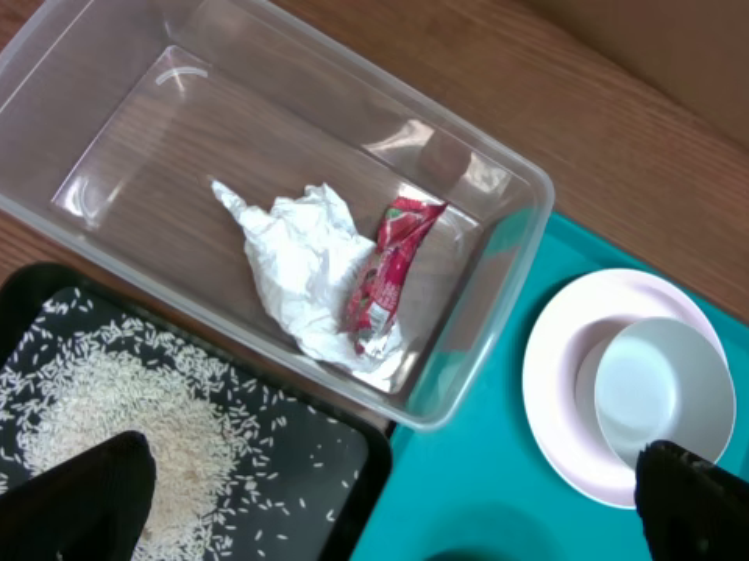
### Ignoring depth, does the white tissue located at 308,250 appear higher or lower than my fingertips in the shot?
higher

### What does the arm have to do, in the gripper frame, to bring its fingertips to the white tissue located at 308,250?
0.061 meters to the left / 0.060 meters down / 0.250 meters forward

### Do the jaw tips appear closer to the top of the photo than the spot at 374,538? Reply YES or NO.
YES

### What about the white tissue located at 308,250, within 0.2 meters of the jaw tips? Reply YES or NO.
NO

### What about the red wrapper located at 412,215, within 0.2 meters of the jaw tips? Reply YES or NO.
NO

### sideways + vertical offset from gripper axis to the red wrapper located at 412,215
0.012 meters to the right / 0.055 meters down

